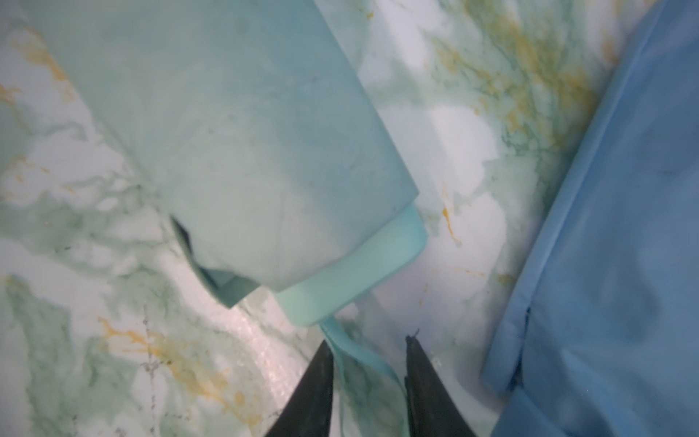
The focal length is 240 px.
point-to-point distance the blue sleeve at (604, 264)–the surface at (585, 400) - 1.5 inches.
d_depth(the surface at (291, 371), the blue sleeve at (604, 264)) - 0.9 inches.
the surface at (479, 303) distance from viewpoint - 4.2 inches.
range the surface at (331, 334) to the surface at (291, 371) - 0.9 inches.
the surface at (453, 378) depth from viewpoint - 4.2 inches.
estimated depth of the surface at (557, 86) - 4.2 inches.
